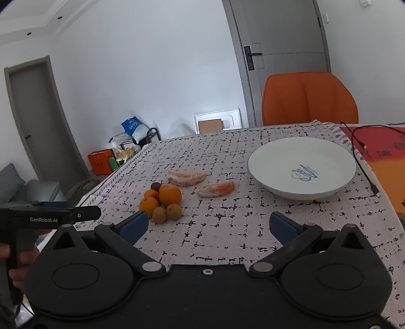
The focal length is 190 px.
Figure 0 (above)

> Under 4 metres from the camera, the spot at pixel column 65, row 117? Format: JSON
{"value": true}
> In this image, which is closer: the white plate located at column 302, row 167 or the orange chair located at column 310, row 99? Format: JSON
{"value": "white plate"}
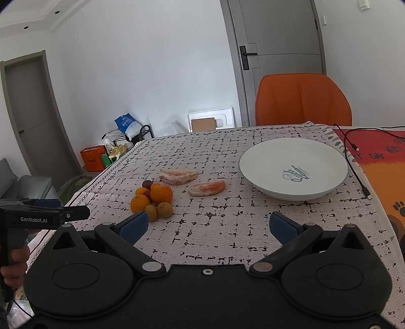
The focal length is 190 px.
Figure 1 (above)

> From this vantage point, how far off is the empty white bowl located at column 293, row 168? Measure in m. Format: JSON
{"value_m": 0.3}
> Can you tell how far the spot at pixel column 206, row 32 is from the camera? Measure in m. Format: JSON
{"value_m": 1.4}
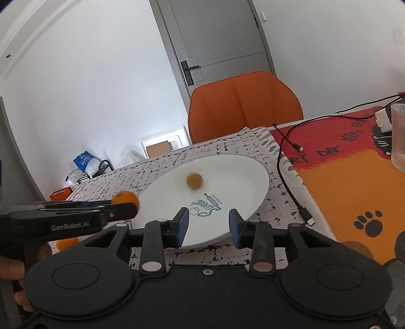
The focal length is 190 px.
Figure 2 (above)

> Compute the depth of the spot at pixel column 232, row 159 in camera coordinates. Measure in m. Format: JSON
{"value_m": 0.3}
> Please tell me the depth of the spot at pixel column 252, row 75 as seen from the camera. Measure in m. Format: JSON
{"value_m": 0.7}
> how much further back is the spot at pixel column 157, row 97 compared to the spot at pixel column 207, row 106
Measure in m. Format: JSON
{"value_m": 0.9}
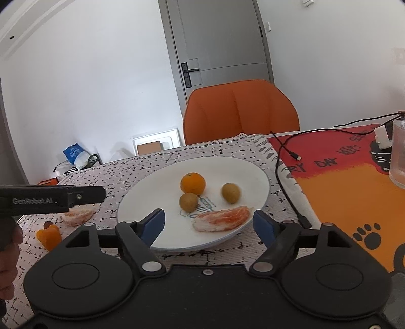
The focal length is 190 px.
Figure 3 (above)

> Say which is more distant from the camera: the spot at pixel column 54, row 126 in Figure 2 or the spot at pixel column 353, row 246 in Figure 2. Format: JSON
{"value": "spot at pixel column 54, row 126 in Figure 2"}
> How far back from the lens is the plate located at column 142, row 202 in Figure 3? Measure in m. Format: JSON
{"value_m": 0.3}
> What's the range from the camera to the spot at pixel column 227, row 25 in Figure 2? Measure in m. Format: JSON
{"value_m": 1.3}
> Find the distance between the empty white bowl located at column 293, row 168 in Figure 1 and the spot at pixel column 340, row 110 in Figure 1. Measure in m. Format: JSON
{"value_m": 0.6}
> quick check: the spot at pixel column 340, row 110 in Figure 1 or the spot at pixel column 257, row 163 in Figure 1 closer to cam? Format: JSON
{"value": "spot at pixel column 257, row 163 in Figure 1"}
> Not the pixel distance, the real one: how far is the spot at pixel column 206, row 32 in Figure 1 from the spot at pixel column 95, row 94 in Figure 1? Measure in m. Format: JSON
{"value_m": 1.5}
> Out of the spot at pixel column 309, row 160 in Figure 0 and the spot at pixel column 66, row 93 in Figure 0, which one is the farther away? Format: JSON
{"value": "spot at pixel column 66, row 93 in Figure 0"}
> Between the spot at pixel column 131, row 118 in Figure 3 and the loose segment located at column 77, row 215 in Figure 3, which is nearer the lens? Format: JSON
{"value": "loose segment located at column 77, row 215 in Figure 3"}
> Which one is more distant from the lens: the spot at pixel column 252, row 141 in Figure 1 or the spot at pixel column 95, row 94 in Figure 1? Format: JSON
{"value": "spot at pixel column 95, row 94 in Figure 1"}
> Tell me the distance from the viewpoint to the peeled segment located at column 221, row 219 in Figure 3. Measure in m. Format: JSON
{"value_m": 0.2}
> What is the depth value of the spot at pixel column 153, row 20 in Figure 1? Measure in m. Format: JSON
{"value_m": 1.4}
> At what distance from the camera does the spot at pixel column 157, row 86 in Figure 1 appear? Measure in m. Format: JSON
{"value_m": 1.8}
